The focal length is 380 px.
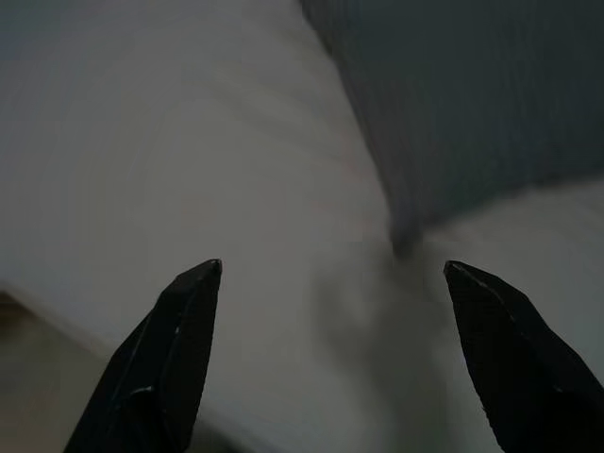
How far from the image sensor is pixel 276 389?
296mm

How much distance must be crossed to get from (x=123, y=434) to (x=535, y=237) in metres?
0.32

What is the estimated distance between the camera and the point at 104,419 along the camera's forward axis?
61 millimetres

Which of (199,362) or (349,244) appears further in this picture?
(349,244)

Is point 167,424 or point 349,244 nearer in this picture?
point 167,424

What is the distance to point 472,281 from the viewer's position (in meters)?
0.10

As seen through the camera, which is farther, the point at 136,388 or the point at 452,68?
the point at 452,68

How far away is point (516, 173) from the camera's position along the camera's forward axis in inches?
12.40

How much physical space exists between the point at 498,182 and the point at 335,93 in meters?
0.19

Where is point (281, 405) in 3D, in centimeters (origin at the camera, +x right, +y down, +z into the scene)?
(-1.6, 14.0, 29.1)

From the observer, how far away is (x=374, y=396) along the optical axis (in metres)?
0.28

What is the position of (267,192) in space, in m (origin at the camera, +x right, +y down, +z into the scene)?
(-0.034, -0.029, 0.374)

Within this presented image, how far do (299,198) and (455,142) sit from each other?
5.68 inches

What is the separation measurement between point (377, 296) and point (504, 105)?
176 millimetres

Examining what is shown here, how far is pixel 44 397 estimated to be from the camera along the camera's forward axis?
2.538 feet

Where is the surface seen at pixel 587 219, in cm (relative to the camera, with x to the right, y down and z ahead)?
(23.0, -0.2, 30.8)

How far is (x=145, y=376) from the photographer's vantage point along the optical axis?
2.65 inches

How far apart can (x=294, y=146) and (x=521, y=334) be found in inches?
13.17

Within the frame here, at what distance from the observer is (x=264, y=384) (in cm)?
29.9

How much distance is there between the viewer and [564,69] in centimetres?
27.6
